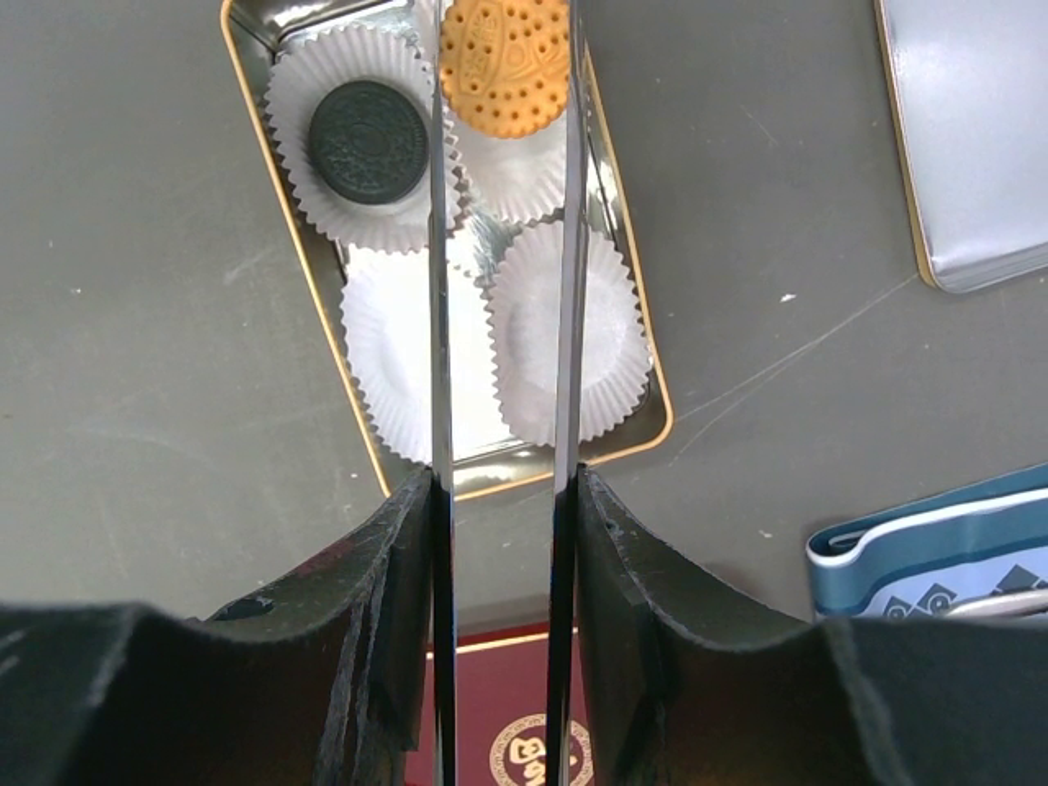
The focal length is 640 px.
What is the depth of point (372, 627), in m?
0.072
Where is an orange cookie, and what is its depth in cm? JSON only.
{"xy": [493, 89], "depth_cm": 20.4}
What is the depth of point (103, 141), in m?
0.261
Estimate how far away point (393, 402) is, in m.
0.255
